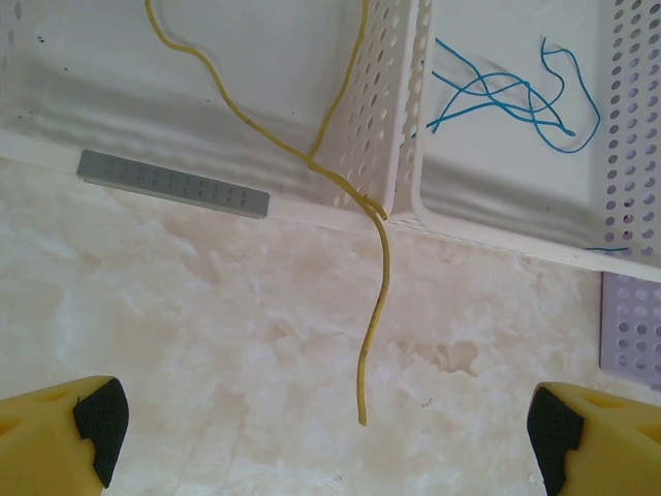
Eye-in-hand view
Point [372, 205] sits 21.2 centimetres from the camera.
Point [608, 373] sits 36.6 centimetres from the camera.
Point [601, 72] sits 39.3 centimetres from the camera.
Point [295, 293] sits 27.7 centimetres from the camera.
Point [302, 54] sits 28.8 centimetres from the camera.
